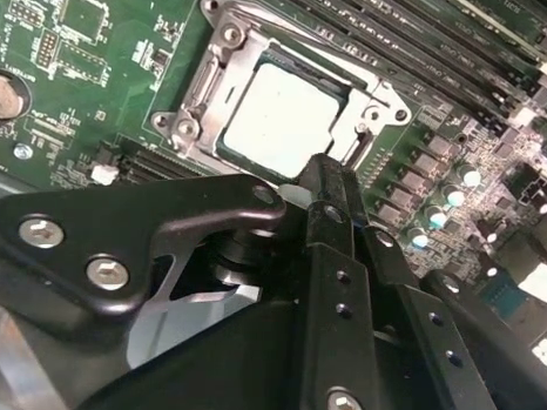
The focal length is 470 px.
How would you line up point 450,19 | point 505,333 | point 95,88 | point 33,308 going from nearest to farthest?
point 33,308
point 505,333
point 450,19
point 95,88

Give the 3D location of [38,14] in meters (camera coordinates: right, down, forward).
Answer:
(-0.099, -0.080, 0.200)

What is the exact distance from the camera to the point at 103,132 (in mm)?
225

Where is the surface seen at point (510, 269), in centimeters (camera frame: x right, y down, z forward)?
(12.3, 3.4, 23.5)

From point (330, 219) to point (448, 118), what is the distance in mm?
125

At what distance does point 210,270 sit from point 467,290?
6.4cm

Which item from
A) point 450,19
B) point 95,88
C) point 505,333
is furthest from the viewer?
point 95,88

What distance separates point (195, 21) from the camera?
0.198 metres

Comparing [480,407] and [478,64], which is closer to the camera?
[480,407]

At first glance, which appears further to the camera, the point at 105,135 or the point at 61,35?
the point at 105,135

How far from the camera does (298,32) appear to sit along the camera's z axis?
19.6 cm

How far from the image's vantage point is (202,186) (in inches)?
4.05

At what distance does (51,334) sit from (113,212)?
0.023 m

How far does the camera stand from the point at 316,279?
8.7 cm

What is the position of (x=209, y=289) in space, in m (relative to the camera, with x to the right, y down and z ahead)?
(-0.014, 0.019, 0.107)

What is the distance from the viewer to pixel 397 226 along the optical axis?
0.797 feet

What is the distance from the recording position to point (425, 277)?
11.8 centimetres

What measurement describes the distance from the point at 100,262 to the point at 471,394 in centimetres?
6.3

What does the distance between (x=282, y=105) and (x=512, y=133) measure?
10.1 centimetres

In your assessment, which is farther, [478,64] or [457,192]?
[457,192]

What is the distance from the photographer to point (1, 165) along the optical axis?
23.6 cm

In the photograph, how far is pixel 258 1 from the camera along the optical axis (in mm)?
192

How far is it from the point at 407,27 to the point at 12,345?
18.2cm
